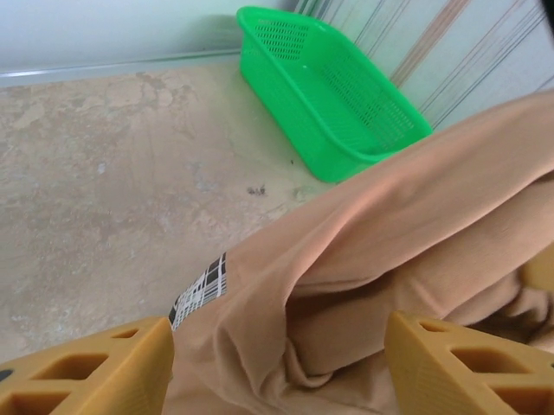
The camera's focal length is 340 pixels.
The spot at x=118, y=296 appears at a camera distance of 31.7 centimeters.
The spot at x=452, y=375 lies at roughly 6.1 centimeters from the camera.
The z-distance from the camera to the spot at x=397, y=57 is 65.4 centimeters.
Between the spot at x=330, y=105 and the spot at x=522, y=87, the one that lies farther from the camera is the spot at x=330, y=105.
